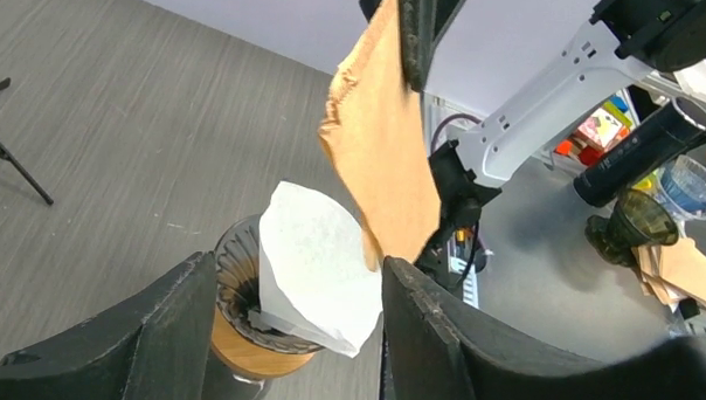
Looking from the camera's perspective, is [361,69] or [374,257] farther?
[374,257]

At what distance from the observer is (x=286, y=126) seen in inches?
28.93

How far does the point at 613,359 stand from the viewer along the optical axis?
72.2 cm

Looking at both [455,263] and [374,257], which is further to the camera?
[455,263]

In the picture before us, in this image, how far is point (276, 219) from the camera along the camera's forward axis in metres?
0.334

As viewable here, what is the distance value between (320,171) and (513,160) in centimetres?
26.1

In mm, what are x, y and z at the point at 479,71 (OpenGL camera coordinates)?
(211, 216, -874)

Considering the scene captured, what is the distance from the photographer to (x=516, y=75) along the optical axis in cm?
87.1

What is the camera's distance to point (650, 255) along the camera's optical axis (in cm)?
84.1

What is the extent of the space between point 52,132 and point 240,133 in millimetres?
235

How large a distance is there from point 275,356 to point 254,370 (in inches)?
0.73

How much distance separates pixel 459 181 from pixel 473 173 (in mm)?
20

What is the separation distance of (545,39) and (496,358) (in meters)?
0.840

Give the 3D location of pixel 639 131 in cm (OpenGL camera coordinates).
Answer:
(44.5, 10.7, -83.1)

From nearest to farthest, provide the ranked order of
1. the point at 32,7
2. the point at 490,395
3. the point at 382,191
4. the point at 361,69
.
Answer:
1. the point at 490,395
2. the point at 361,69
3. the point at 382,191
4. the point at 32,7

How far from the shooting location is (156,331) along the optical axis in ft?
0.279

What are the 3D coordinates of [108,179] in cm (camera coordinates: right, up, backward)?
(-28.4, 2.4, -56.0)

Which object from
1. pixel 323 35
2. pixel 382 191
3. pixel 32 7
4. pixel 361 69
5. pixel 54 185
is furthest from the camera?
pixel 323 35

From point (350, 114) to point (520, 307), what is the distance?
0.634 m

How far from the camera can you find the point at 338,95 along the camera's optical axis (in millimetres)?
138

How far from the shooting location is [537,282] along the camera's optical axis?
75.3cm

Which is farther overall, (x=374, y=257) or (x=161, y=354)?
(x=374, y=257)

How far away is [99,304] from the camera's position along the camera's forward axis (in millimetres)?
478
